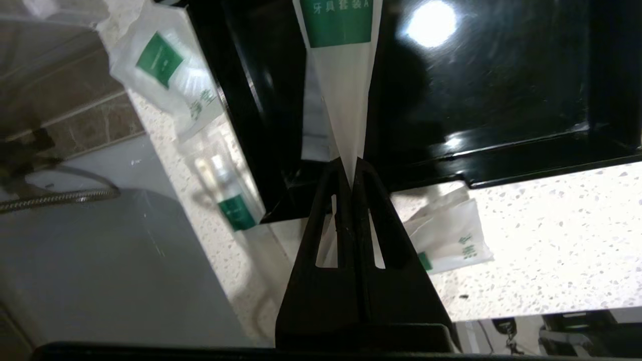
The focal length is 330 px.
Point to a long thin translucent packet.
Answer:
(341, 75)

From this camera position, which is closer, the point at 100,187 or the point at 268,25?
the point at 268,25

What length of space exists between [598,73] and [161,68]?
26.3 centimetres

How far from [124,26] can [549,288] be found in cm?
36.1

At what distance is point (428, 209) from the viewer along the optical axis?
0.792 ft

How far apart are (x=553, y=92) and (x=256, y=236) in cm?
23.0

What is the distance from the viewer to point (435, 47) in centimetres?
20.1

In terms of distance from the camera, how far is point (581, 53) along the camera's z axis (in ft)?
0.60

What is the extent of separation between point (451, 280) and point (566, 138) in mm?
129

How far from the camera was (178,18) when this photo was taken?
21.1 cm

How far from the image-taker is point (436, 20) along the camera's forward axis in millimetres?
195

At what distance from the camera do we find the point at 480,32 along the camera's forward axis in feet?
0.63

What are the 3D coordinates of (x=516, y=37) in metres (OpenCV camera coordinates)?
(0.115, -0.087, 0.191)

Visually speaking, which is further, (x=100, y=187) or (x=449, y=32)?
(x=100, y=187)

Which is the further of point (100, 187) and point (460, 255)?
point (100, 187)

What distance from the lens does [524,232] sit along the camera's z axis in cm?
23.2

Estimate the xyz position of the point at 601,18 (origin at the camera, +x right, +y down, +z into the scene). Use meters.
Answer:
(0.147, -0.087, 0.171)

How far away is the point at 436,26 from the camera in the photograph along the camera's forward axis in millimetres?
197
